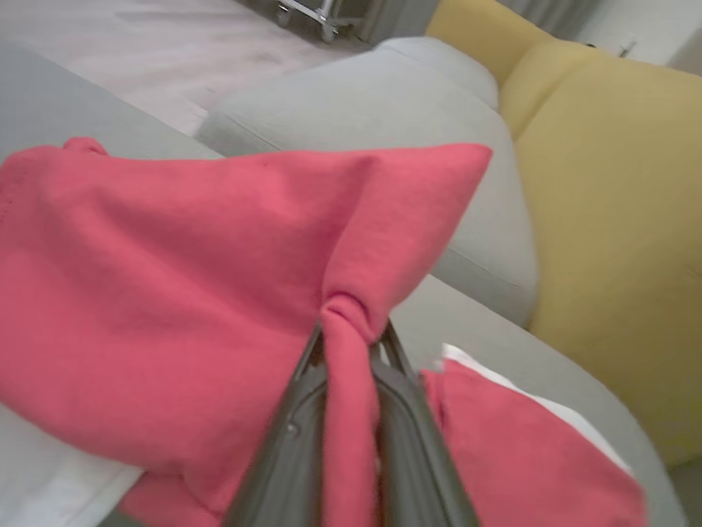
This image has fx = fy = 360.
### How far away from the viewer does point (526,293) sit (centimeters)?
51.8

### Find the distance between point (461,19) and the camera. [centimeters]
222.8

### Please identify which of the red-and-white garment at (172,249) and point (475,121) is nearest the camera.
red-and-white garment at (172,249)

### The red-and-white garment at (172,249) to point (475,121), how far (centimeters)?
99.6

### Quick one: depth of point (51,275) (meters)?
0.118

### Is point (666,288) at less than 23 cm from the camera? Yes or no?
no

